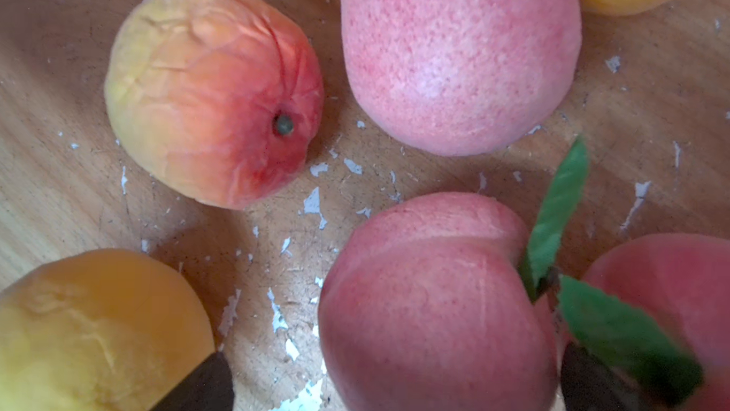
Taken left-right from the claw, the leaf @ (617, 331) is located 5 centimeters right.
